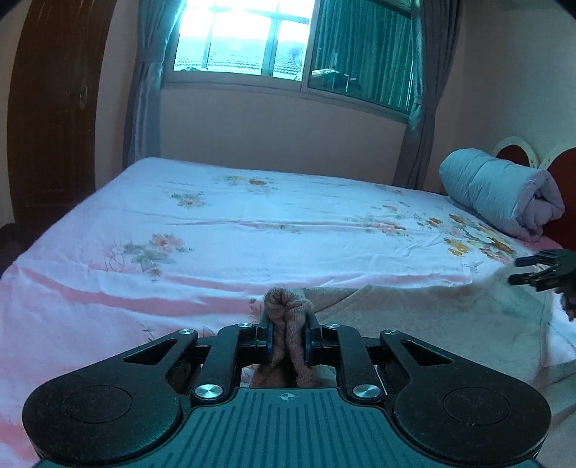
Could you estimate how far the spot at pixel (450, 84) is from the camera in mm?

about 1434 millimeters

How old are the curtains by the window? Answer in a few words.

Can't tell from the photo.

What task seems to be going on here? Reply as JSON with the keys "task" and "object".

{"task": "gripping and moving a cloth on a bed", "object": "grey cloth or blanket"}

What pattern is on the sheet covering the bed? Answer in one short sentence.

The sheet has a floral pattern.

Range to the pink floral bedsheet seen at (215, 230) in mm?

about 466 millimeters

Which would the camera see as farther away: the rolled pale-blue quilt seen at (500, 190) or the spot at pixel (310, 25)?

the spot at pixel (310, 25)

